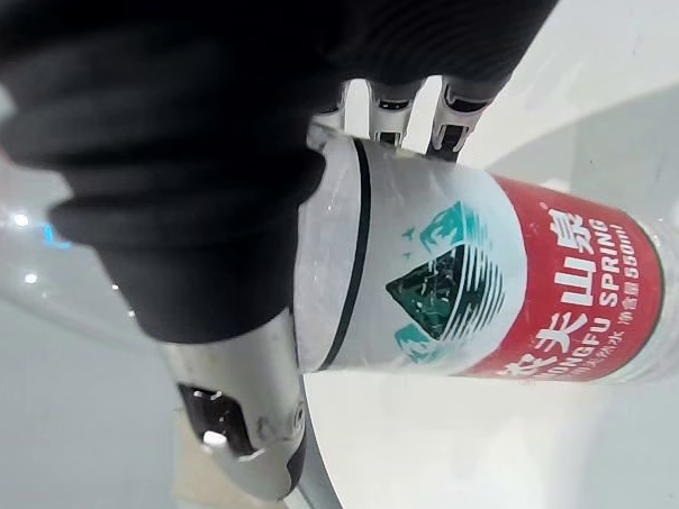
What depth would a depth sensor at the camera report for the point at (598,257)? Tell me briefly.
Roughly 10.0 cm.
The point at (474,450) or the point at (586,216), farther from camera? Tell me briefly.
the point at (474,450)
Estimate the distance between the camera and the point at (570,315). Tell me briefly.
Estimated at 9.4 cm.
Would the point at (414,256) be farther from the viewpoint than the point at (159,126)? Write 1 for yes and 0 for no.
1
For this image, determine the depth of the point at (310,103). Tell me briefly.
Estimated at 5.1 cm.
